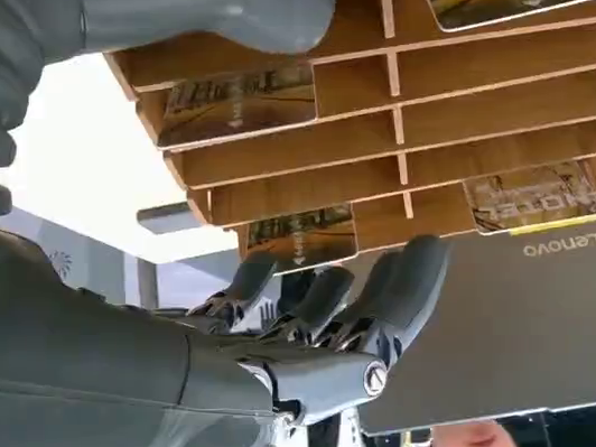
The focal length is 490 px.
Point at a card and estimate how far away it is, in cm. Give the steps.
Pixel: (540, 198)
Edge pixels: (472, 210), (592, 189)
Apparent size = √((592 - 472)² + (210 - 189)²) = 122 px
Physical size ≈ 5.3 cm
Depth = focal length · physical size / apparent size = 490 · 5.3 / 122 = 21.3 cm
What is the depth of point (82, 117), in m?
0.35
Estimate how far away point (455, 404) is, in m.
0.34
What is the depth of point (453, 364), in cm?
35.2
